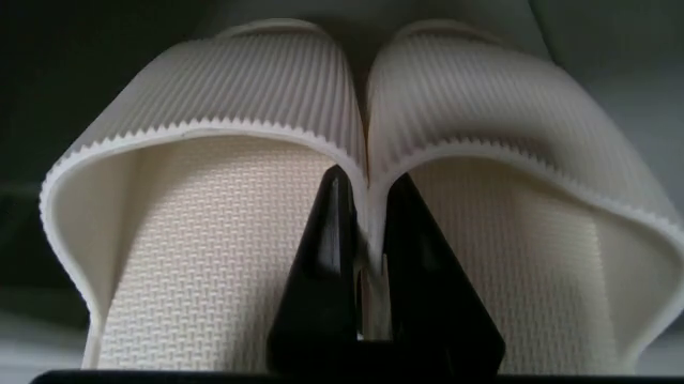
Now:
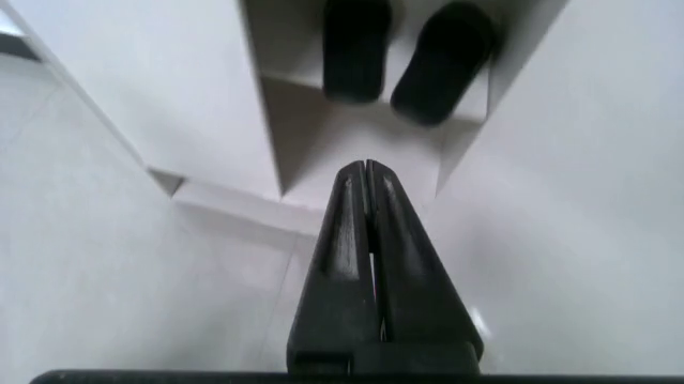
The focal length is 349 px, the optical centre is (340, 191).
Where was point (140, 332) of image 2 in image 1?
out of view
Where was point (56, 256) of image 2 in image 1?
out of view
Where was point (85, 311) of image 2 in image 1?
out of view
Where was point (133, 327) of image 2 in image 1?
out of view
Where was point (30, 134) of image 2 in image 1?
out of view
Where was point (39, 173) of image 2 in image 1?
out of view
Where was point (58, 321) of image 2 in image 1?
out of view
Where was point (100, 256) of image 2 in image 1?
out of view
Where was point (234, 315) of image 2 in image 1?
out of view
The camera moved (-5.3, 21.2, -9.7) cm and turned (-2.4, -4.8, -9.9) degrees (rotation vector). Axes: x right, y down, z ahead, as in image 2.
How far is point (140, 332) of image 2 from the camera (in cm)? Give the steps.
Match in image 1: out of view, so can't triangulate
Depth by eye ~ 71.0 cm
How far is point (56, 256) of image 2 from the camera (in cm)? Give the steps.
Match in image 1: out of view, so can't triangulate
Depth by eye ~ 79.1 cm
